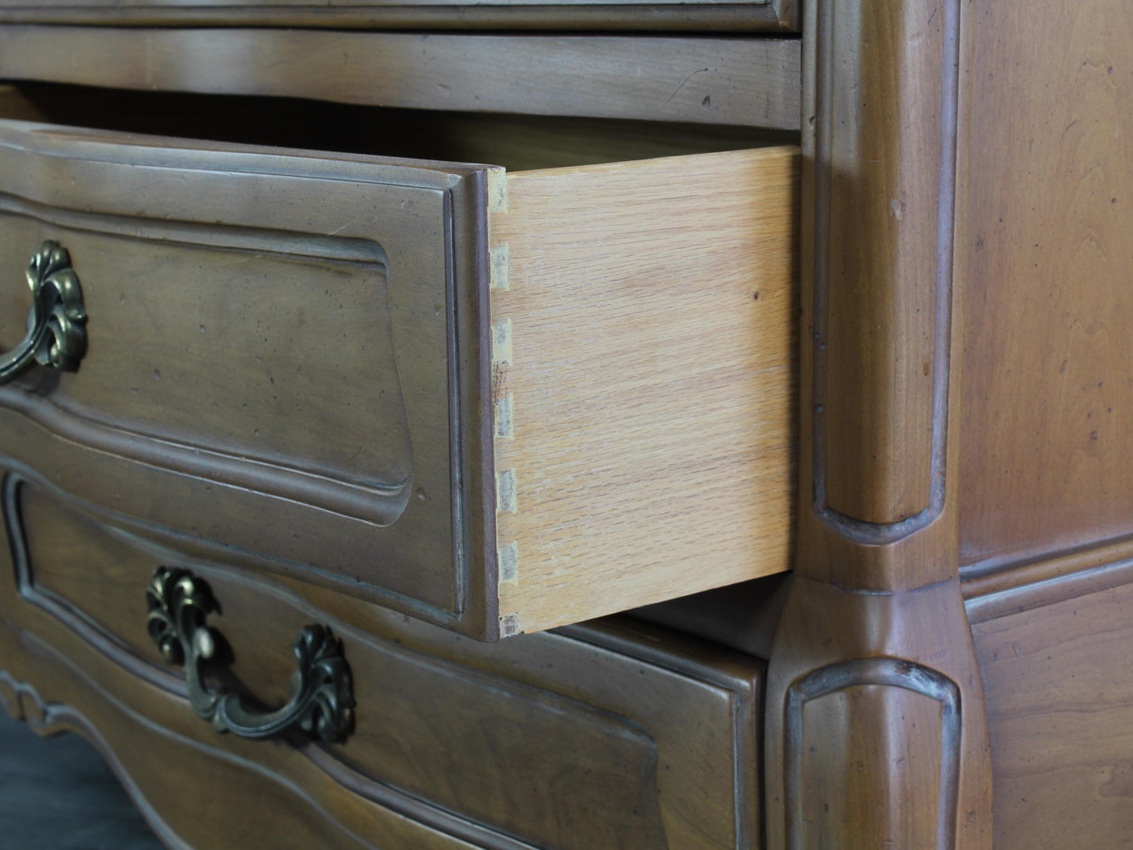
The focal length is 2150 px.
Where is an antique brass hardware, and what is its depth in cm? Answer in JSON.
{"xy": [228, 709], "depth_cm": 95.1}
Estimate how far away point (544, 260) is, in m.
0.700
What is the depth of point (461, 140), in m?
1.026
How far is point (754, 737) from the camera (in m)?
0.792
